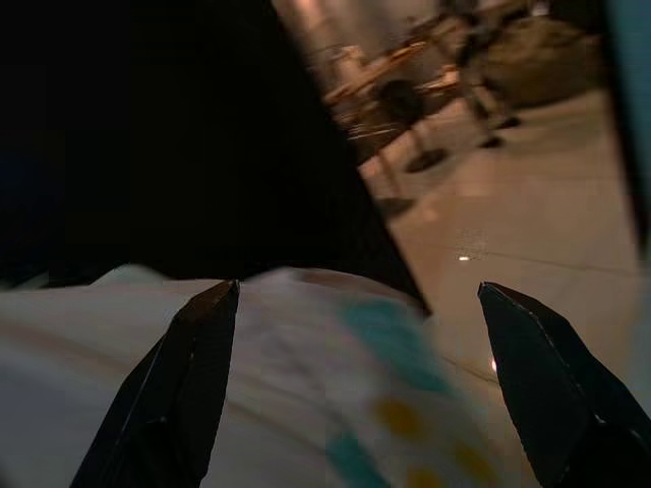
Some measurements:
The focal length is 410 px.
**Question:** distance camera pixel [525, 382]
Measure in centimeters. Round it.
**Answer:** 9 cm.

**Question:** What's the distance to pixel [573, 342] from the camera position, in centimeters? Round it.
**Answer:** 8 cm.

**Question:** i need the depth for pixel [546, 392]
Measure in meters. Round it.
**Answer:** 0.08 m.

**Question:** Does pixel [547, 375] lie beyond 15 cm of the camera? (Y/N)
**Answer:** N.

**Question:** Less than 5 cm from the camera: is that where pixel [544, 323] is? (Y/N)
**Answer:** N.

